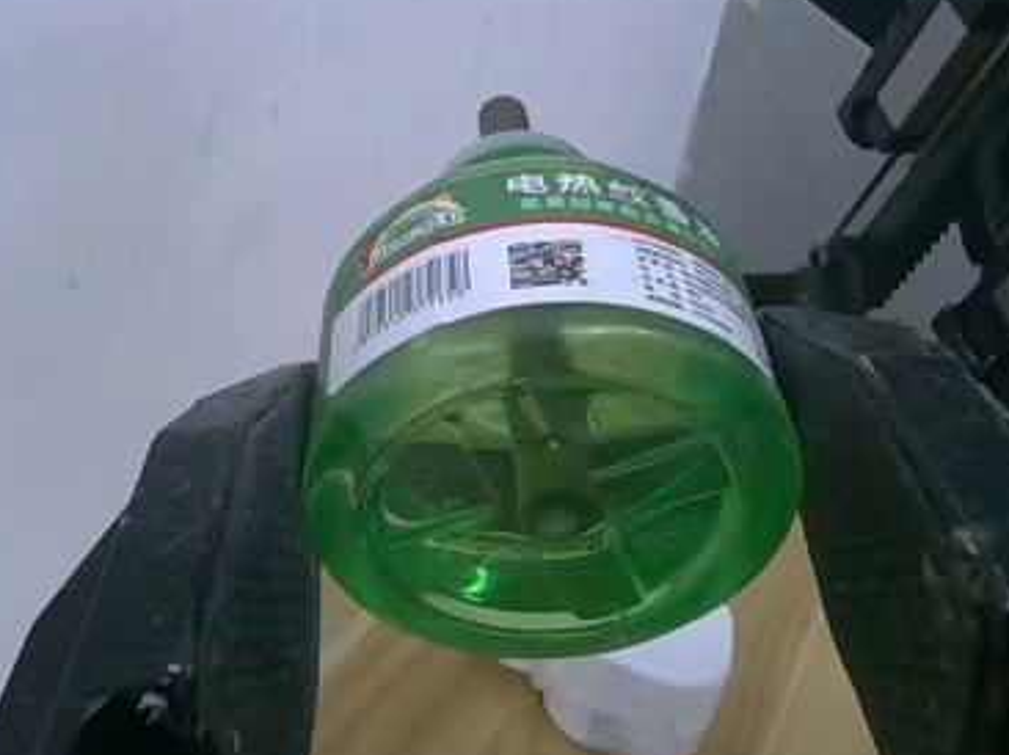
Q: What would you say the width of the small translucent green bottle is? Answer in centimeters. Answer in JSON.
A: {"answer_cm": 4.9}
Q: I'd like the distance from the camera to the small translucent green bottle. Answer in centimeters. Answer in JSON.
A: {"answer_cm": 9.1}
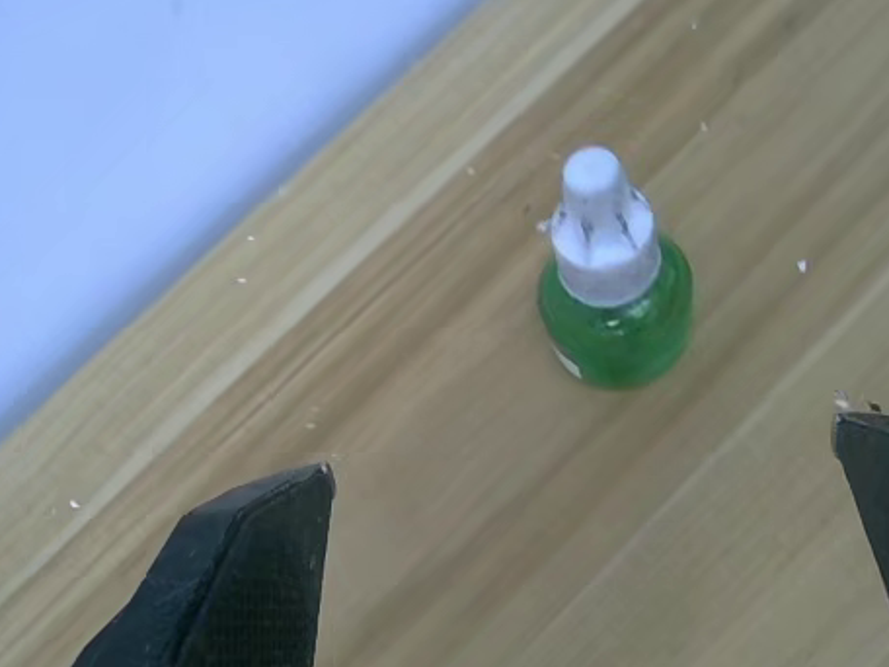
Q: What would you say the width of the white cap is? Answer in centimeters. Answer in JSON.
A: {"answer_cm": 2.5}
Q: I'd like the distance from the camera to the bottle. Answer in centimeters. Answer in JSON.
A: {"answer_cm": 19.2}
